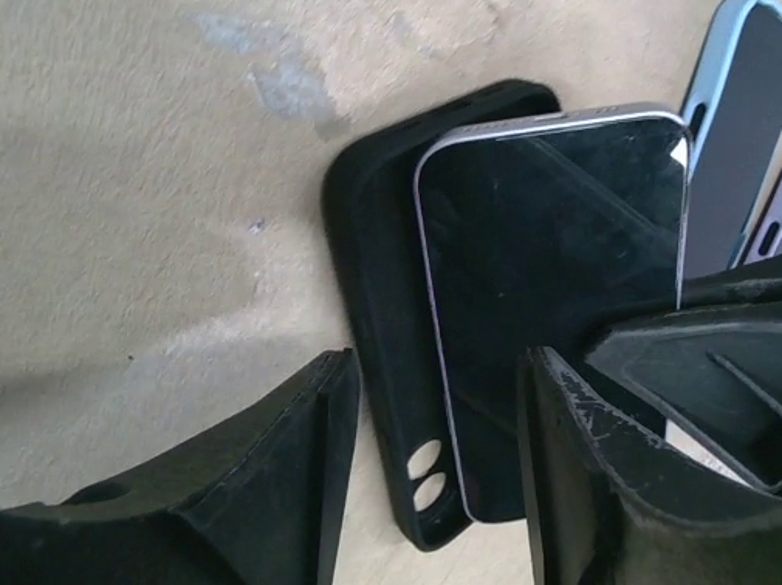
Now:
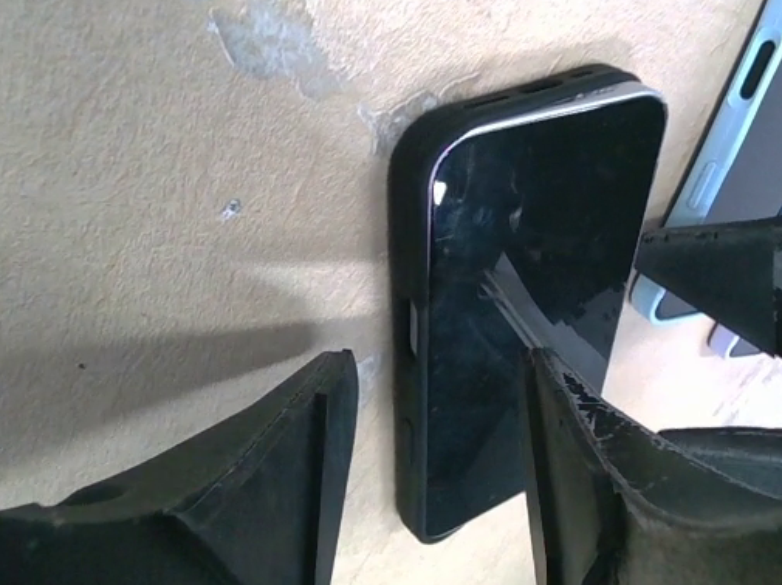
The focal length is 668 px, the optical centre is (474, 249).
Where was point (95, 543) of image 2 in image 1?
on the gripper
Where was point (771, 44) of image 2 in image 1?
[703, 106]
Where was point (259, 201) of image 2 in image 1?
[280, 221]
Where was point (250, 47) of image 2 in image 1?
[277, 93]
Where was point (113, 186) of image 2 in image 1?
[168, 200]
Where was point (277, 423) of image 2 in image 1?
on the gripper
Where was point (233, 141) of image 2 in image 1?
[261, 169]
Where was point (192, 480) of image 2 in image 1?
on the gripper
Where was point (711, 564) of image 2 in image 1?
on the gripper
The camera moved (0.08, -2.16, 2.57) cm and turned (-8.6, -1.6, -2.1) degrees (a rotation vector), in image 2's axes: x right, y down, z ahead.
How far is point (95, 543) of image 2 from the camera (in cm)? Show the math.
Same point in image 1: it moves with the camera, so can't triangulate
Depth ≈ 5.0 cm
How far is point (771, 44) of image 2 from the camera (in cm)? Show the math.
Same point in image 1: (703, 106)
Lens distortion: small
With the camera's turn undone = (703, 106) rotated by (8.6, 1.6, 2.1) degrees = (742, 4)
Shift in y = 4 - 44 = -40 px
Pixels from centre = 4 - 249 = -245 px
Depth = (focal length × move down - pixels from centre × move ahead) / shift = (668 × (-2.16) - (-245) × 2.57) / (-40) = (-1442.88 - (-629.65)) / (-40) = -813.23 / (-40) = 20.3 cm
